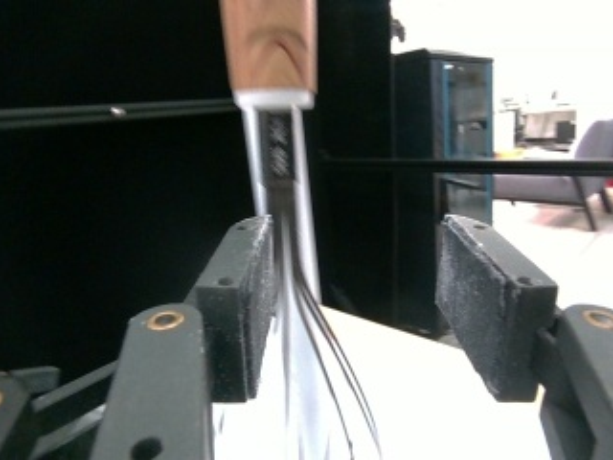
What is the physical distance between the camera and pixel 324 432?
173mm

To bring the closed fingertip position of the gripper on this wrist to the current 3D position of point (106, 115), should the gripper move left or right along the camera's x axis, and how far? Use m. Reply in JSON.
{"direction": "left", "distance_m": 0.509}

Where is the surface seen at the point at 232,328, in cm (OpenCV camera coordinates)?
(-1.3, 1.8, 7.5)

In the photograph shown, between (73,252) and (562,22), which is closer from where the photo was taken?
(73,252)

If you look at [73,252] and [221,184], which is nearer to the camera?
[73,252]

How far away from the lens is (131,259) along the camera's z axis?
121.7 cm

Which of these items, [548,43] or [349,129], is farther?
[548,43]

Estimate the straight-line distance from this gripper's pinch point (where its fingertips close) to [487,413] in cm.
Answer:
37.3

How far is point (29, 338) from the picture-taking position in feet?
3.513

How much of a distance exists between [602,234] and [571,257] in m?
0.525

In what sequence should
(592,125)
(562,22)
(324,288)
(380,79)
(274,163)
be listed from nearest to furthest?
(274,163)
(380,79)
(324,288)
(592,125)
(562,22)

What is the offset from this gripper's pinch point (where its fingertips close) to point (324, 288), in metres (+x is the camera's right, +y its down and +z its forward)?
(0.060, 0.226, 1.547)

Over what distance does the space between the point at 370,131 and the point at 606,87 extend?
3.520 metres

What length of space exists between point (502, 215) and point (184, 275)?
2.972 metres

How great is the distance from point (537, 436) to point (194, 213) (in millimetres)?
1143

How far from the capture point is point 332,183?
1599 mm

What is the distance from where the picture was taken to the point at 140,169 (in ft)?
3.926

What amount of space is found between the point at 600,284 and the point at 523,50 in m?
2.792

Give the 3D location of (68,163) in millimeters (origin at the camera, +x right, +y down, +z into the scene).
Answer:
(-602, -168, 1076)

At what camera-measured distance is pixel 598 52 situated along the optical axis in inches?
142.61

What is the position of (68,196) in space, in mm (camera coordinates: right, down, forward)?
(-609, -86, 1087)

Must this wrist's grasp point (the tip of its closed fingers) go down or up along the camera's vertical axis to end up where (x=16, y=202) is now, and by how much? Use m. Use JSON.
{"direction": "up", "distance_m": 0.073}

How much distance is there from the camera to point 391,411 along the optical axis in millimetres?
423

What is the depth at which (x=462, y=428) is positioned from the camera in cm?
38.5

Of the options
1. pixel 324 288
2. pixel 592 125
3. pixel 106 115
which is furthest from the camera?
pixel 592 125

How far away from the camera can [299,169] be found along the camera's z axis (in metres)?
0.150

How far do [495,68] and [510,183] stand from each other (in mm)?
1485
